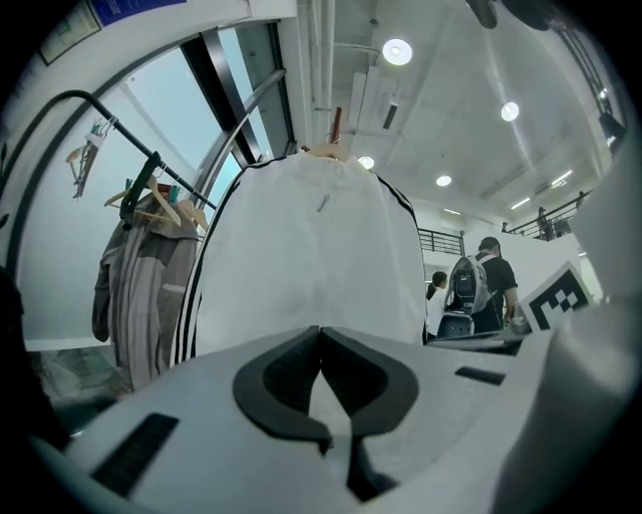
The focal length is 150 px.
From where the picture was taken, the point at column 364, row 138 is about 3.79 meters away.
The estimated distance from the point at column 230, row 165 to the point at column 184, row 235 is 1.30 meters.
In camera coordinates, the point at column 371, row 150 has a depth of 4.19 meters.
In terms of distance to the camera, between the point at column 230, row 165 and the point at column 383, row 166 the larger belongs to the point at column 383, row 166.
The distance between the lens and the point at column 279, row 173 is 0.33 meters.
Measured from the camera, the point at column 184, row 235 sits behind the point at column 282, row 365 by 0.37 meters.
